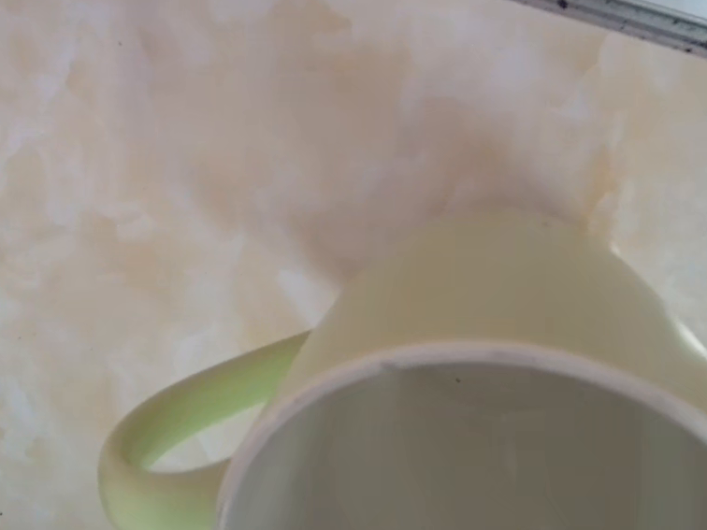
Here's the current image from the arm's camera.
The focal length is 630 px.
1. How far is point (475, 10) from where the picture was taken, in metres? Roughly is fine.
0.16 metres.
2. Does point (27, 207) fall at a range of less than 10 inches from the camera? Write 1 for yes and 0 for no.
1
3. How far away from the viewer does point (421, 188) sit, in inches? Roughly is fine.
7 inches.
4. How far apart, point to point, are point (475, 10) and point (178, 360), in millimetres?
142 millimetres.
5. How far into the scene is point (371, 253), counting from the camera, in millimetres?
188 millimetres.
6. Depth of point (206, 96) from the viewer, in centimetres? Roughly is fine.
18 centimetres.
